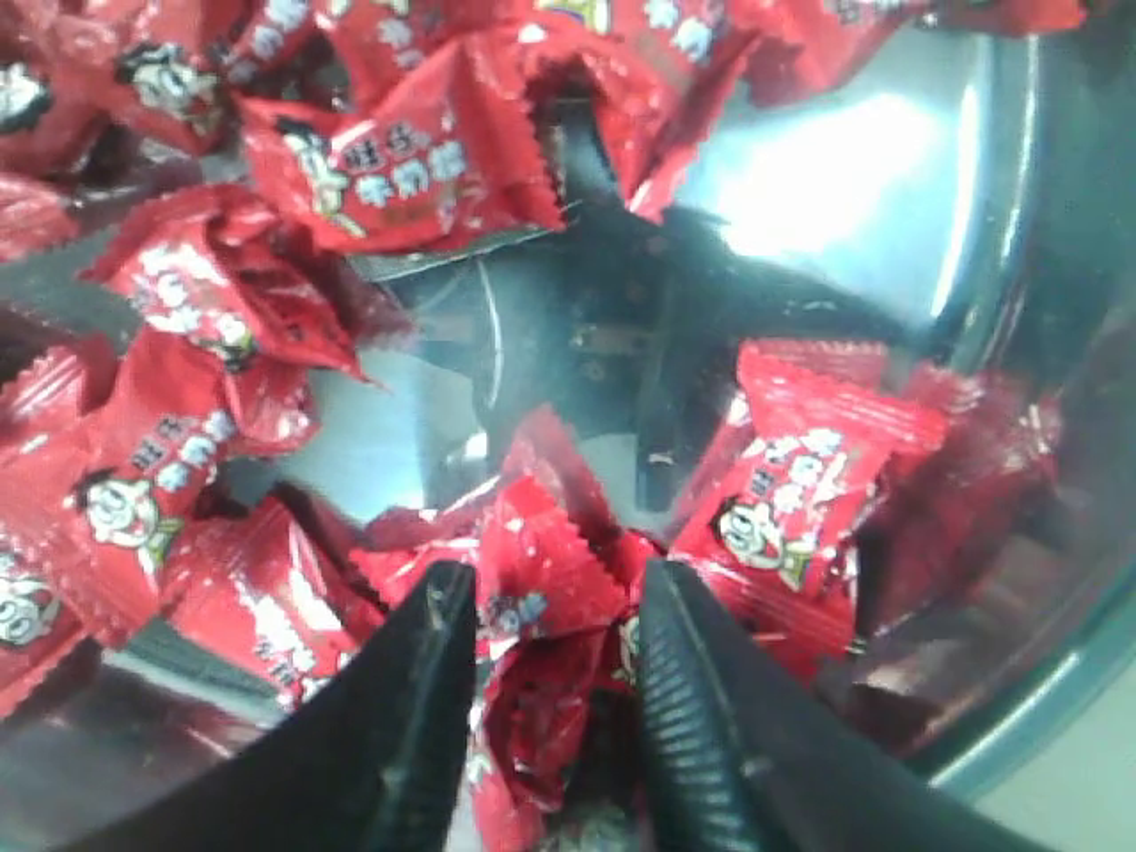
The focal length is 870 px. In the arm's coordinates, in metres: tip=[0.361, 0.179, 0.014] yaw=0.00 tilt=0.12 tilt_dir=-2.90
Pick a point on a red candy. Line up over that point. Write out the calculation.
Red candy: at (439, 167)
Where the gripper would land: (566, 591)
Error right in the picture ≈ -0.018 m
Error up in the picture ≈ 0.058 m
Picture right, in the arm's axes = (cos(yaw), sin(yaw)) = (cos(0.00), sin(0.00)) = (1.000, 0.000)
Picture up, in the arm's axes = (-sin(yaw), cos(yaw)) = (0.000, 1.000)
Move = error right * picture right + error up * picture up = -0.018 * (1.000, 0.000) + 0.058 * (0.000, 1.000) = (-0.018, 0.058) m
Goal = tip + move = (0.361, 0.179) + (-0.018, 0.058) = (0.343, 0.237) m
Distance to move = sqrt((-0.018)^2 + 0.058^2) = 0.061 m
Lined up before the move (within 0.02 m)? 0.061 >= 0.02, so no
